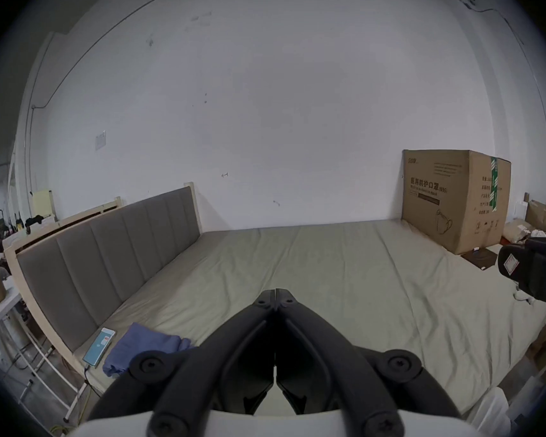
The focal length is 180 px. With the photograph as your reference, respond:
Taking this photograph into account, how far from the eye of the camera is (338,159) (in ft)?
3.559

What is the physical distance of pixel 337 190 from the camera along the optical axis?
1.144 m

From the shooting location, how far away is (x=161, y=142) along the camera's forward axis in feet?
3.772

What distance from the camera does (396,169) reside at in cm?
105.3

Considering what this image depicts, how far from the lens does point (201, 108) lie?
1057 millimetres

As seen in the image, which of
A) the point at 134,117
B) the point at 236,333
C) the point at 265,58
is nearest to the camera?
the point at 236,333

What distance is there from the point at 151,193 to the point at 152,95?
0.831 meters

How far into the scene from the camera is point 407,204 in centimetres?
105.4

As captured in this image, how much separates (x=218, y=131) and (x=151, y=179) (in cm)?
68.9

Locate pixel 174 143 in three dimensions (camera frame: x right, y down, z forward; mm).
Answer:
(-732, -555, 1145)

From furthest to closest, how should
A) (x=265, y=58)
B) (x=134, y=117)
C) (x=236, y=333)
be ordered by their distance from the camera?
(x=134, y=117)
(x=265, y=58)
(x=236, y=333)

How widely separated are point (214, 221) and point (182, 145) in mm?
616

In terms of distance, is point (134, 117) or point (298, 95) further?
point (134, 117)

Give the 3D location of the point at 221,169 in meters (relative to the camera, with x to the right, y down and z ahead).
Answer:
(-0.353, -0.336, 1.177)

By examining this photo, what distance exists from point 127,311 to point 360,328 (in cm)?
78.1

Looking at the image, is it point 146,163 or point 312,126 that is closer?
point 312,126

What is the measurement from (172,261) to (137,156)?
1.013 metres

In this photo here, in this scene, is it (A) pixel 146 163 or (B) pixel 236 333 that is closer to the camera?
(B) pixel 236 333

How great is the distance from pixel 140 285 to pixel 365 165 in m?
1.445

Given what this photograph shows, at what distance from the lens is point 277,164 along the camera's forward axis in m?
1.134

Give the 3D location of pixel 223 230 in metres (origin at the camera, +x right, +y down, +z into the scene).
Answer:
(-0.369, 0.091, 1.311)

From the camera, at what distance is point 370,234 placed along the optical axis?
0.937 m

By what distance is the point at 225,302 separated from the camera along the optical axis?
1.819 ft
